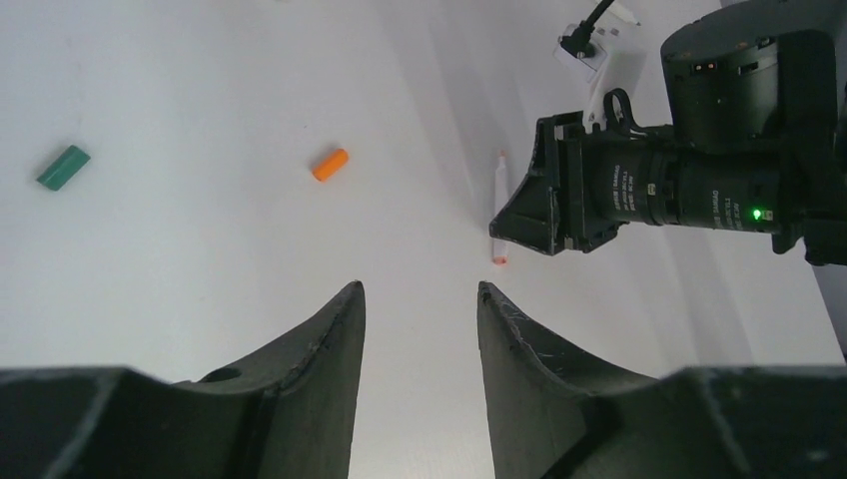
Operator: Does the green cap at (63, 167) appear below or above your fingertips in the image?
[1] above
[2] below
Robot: [1] above
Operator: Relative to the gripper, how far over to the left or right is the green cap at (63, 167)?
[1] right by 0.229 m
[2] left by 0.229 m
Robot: [2] left by 0.229 m
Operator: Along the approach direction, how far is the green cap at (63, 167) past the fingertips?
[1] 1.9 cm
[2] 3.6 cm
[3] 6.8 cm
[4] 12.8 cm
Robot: [4] 12.8 cm
